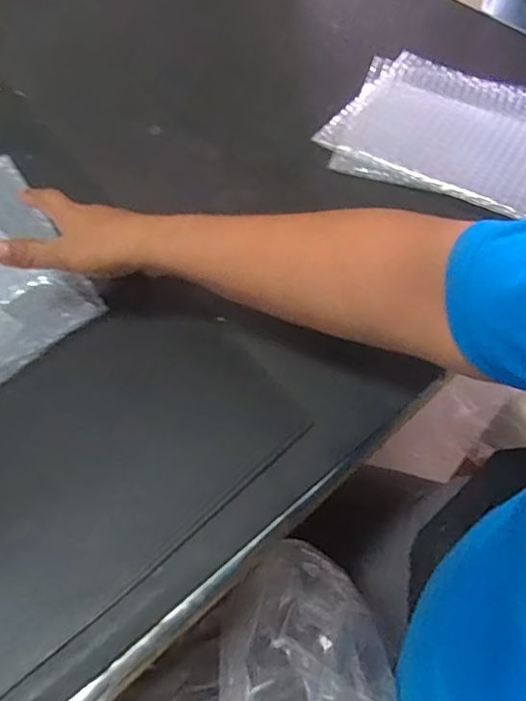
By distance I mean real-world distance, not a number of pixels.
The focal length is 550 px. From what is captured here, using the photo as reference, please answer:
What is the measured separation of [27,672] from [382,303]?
0.285m

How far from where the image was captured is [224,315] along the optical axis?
461 mm

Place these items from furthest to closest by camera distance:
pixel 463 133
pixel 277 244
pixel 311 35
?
1. pixel 311 35
2. pixel 463 133
3. pixel 277 244

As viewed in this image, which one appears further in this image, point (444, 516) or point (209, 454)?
point (444, 516)

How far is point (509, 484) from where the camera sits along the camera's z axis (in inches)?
17.50

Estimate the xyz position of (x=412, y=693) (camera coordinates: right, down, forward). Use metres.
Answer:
(0.091, 0.198, 0.332)

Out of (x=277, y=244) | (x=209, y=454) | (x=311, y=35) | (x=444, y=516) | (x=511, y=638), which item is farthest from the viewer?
(x=311, y=35)

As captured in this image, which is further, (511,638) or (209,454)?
(209,454)

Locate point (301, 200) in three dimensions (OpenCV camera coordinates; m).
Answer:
(0.043, -0.158, 0.556)

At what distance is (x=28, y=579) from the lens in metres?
0.375

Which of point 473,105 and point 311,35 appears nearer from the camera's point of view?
point 473,105

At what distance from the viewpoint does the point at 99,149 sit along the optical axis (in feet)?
1.960

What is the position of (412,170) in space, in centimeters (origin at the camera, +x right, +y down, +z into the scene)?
(15.3, -18.5, 52.4)

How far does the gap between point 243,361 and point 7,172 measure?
0.313m

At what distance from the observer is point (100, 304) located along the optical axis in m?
0.467

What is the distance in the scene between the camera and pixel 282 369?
438 millimetres

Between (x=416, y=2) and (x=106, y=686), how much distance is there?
0.898 meters

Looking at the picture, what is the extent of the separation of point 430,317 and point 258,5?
0.663 meters

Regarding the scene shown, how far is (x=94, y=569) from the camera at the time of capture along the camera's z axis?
0.372 m

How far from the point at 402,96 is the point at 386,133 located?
0.332 ft

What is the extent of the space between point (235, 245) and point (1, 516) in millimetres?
226

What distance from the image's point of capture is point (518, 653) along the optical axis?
0.246 m

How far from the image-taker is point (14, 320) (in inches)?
17.93
